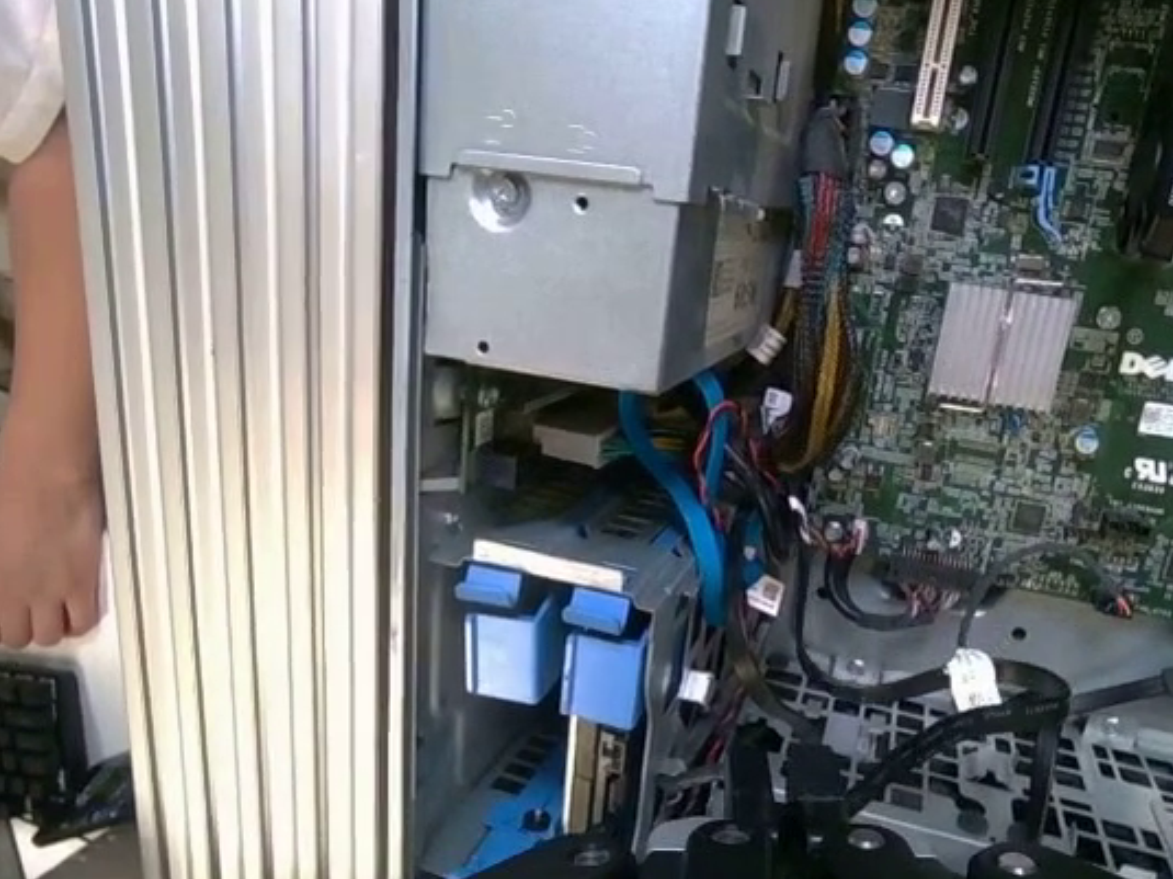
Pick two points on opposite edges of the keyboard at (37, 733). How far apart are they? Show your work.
Physical size ≈ 12.7 cm
Endpoints: (37, 667), (37, 820)
Apparent size = 820 - 667 = 153 px
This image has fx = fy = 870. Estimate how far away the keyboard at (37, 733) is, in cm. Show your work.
Depth = focal length · physical size / apparent size = 870 · 12.7 / 153 = 72.2 cm
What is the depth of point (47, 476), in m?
0.59
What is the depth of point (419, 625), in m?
0.25
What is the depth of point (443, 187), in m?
0.20
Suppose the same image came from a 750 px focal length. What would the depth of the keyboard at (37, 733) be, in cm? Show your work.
Depth = focal length · physical size / apparent size = 750 · 12.7 / 153 = 62.3 cm
